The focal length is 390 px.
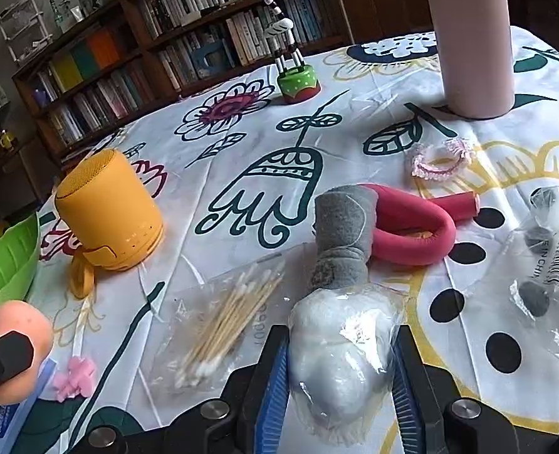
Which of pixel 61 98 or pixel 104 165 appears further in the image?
pixel 61 98

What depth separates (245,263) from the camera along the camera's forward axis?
0.251 meters

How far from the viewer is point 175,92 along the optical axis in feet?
5.215

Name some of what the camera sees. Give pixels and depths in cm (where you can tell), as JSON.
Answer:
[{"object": "upright pink flask", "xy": [470, 26], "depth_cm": 23.3}, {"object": "bent pink foam roller", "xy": [417, 227], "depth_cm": 19.8}, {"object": "small pink frilly band", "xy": [442, 161]}]

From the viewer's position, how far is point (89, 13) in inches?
56.96

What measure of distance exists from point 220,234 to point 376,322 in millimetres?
187

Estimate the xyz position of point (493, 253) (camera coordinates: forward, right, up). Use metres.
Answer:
(0.181, 0.112, -0.014)

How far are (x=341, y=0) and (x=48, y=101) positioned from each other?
152.5 centimetres

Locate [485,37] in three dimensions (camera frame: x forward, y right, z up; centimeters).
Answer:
(23.4, 14.8, 14.5)

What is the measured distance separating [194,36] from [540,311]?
5.348ft

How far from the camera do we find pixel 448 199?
0.669 ft

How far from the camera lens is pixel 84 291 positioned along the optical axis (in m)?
0.299

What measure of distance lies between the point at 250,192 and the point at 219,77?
1.353 m

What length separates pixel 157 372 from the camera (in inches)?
8.27

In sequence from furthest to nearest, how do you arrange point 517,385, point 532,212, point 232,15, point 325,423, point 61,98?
point 61,98 → point 232,15 → point 532,212 → point 517,385 → point 325,423

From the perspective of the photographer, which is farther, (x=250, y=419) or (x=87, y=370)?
(x=87, y=370)

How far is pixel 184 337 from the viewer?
22.2 cm

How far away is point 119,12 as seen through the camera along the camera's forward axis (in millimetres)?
1407
